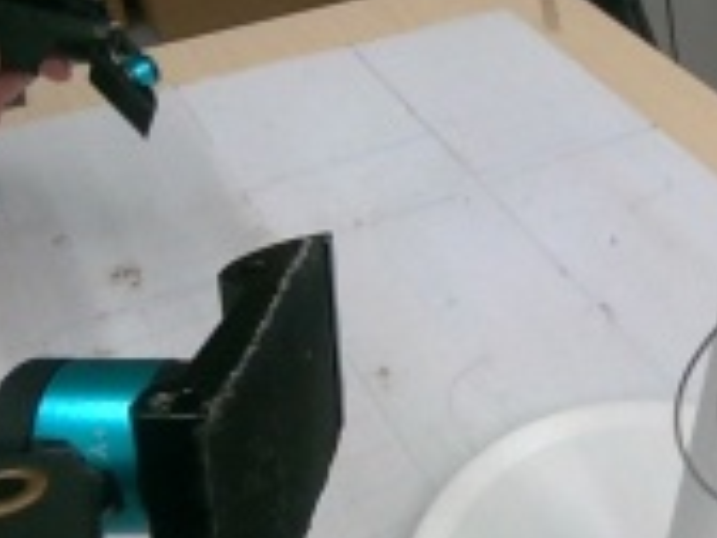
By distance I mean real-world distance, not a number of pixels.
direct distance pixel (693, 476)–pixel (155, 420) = 9.4 in
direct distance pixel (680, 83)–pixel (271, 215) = 12.4 in
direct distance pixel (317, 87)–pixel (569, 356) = 11.6 in
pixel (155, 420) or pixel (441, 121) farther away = Pixel (441, 121)
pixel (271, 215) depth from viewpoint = 21.5 in
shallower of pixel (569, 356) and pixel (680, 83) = Pixel (569, 356)
